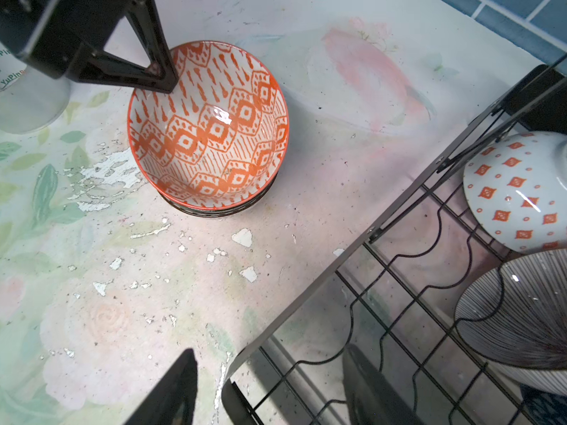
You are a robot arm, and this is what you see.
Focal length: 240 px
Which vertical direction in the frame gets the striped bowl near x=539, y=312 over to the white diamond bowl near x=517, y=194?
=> up
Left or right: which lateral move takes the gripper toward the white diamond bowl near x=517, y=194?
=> right
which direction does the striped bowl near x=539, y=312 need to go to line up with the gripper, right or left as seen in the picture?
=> left
